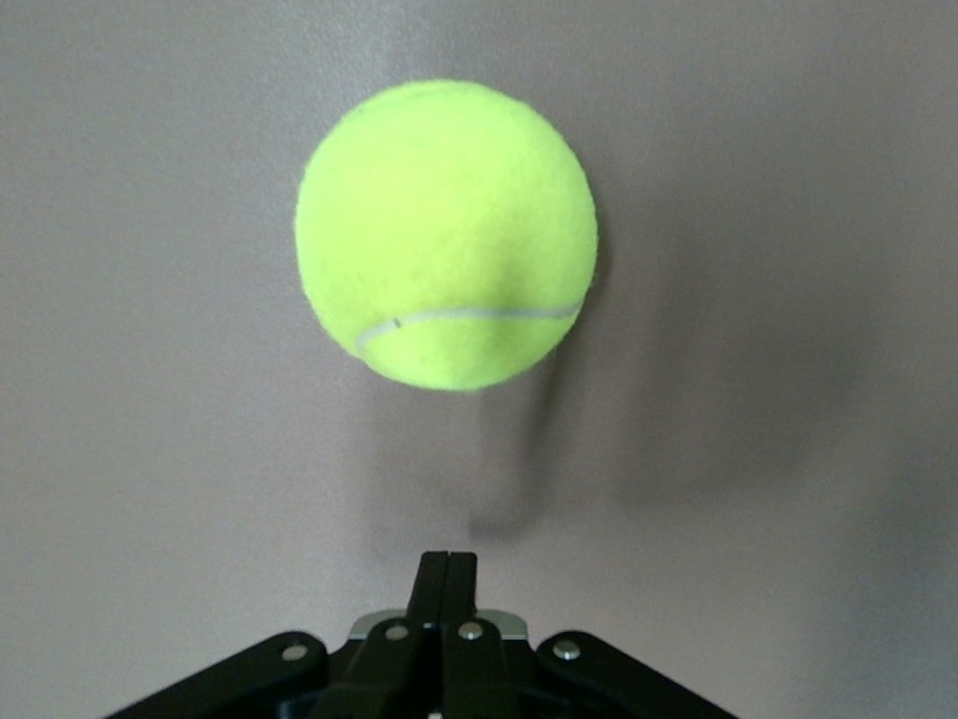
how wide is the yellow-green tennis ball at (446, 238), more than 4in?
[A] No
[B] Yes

A

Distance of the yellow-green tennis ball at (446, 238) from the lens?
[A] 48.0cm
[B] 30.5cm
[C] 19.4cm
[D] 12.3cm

D

